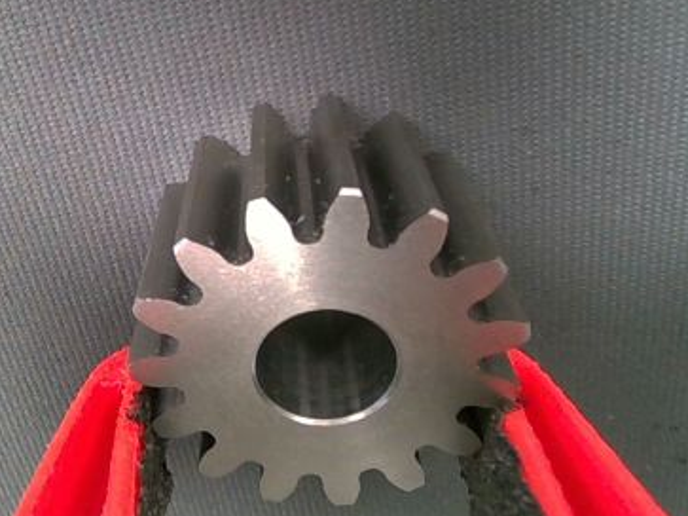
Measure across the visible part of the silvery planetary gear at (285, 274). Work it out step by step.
Physical size: about 4.7 cm
Edges: (203, 139), (415, 487)
Size in the image = sqrt((415 - 203)^2 + (487 - 139)^2) = 407 px
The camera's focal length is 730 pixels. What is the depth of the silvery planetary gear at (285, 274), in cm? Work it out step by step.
Distance = focal length * physical size / size in the image = 730 * 4.7 / 407 = 8.4 cm
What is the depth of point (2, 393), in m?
0.110
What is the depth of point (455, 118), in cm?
8.7
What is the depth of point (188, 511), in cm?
12.0
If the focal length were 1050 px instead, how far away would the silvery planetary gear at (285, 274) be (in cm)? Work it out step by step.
Distance = focal length * physical size / size in the image = 1050 * 4.7 / 407 = 12.1 cm
